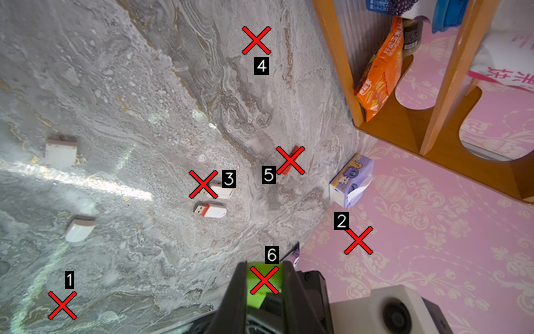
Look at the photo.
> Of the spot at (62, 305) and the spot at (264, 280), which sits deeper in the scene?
The spot at (62, 305) is the more distant one.
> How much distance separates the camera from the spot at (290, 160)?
I'd say 0.345 meters.
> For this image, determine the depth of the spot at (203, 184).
0.249 meters from the camera.
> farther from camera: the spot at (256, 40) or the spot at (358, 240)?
the spot at (358, 240)
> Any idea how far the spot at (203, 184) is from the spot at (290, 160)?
0.164 meters
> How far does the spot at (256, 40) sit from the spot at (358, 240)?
About 0.680 meters, straight-line.
